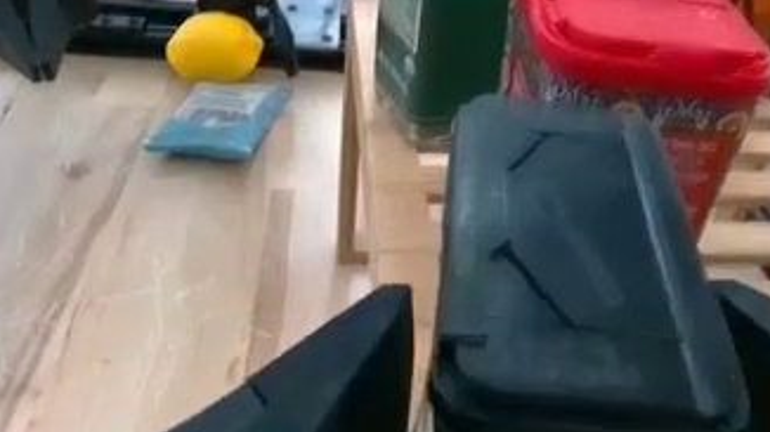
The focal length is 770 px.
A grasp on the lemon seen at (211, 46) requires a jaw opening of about 2.7 inches.
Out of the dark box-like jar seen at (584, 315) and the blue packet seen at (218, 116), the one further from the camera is the blue packet.
